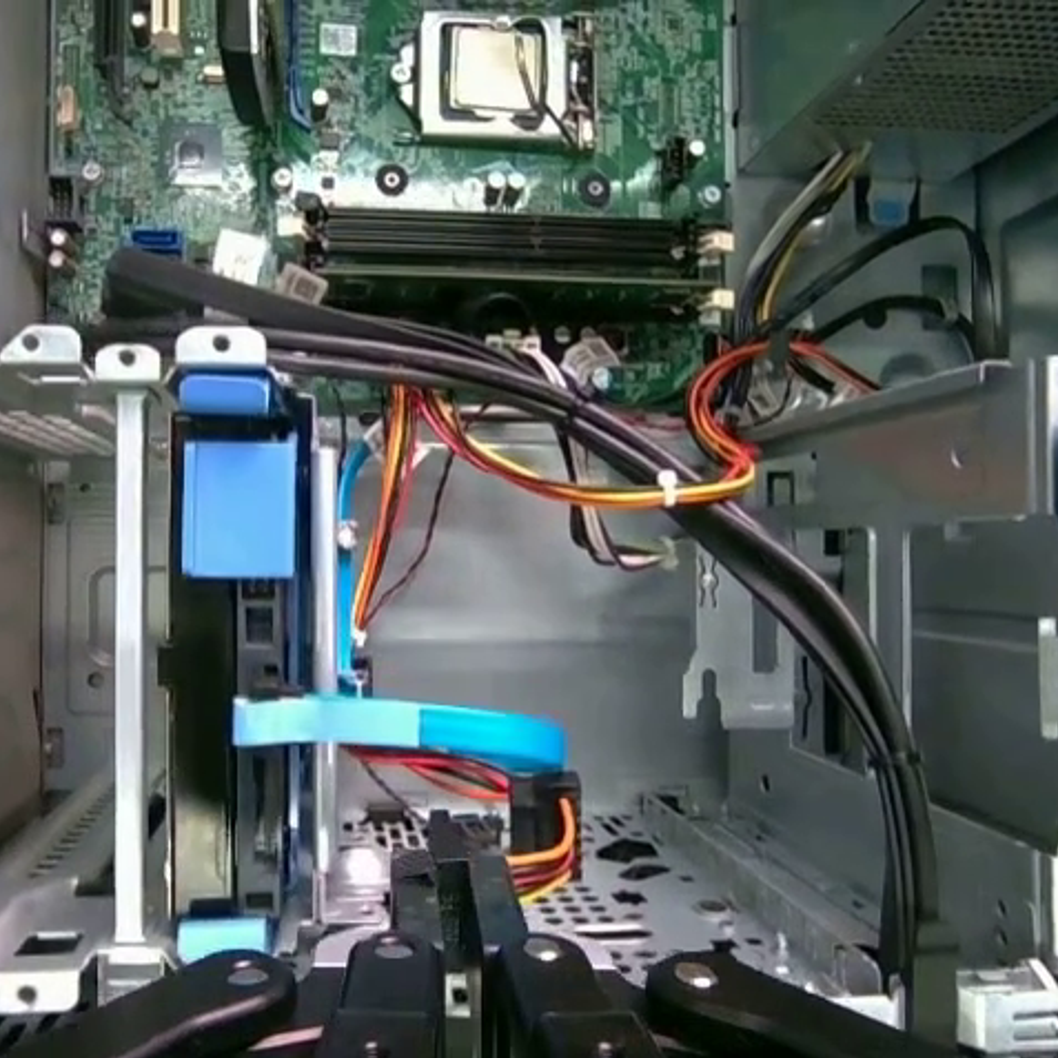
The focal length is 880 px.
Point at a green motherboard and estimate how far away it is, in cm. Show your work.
Pixel: (156, 154)
Endpoints: (52, 160), (724, 160)
Size in pixels = 724 - 52 = 672 px
Actual size ≈ 24.5 cm
Depth = focal length * actual size / size in pixels = 880 * 24.5 / 672 = 32.1 cm
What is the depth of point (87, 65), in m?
0.308
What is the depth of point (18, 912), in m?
0.188
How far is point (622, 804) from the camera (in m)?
0.334
